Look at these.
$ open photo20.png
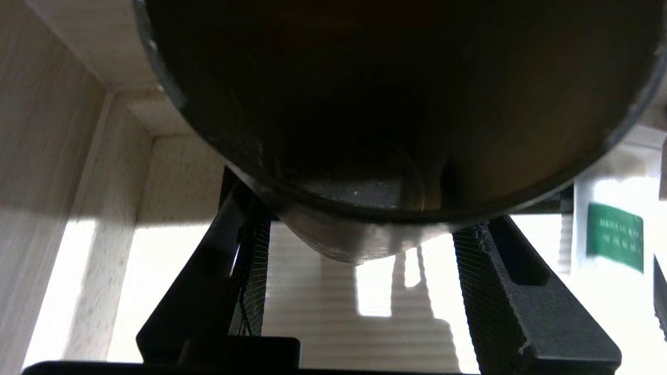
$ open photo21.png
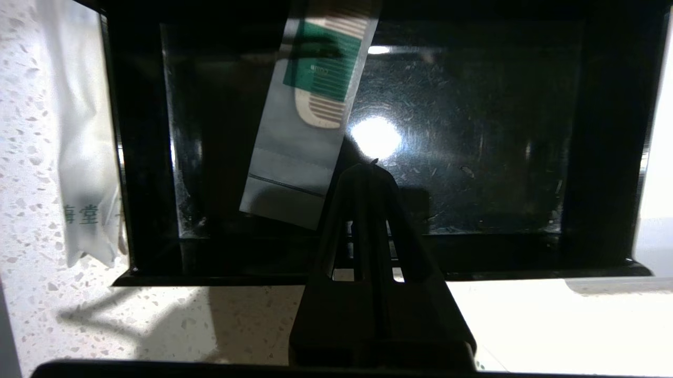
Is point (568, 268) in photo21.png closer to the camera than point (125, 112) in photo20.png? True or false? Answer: True
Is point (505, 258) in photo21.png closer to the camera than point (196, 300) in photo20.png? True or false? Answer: False
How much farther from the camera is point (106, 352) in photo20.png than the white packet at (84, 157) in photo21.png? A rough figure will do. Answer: 45 mm
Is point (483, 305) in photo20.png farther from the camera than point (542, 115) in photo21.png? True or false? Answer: False
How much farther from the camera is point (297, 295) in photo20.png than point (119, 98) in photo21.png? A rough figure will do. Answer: 54 mm
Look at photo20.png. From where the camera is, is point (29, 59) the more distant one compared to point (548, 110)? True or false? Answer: True
